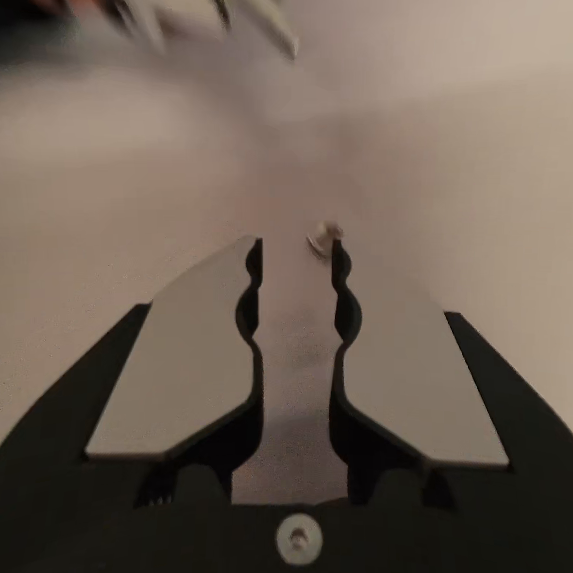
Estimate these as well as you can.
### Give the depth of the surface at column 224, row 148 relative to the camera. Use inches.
7.8 inches

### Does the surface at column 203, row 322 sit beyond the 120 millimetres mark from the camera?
Nope

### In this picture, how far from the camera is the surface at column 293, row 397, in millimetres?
159 millimetres

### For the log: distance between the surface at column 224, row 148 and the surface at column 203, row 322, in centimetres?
13.7 centimetres

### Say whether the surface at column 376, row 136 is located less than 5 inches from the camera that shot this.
Nope

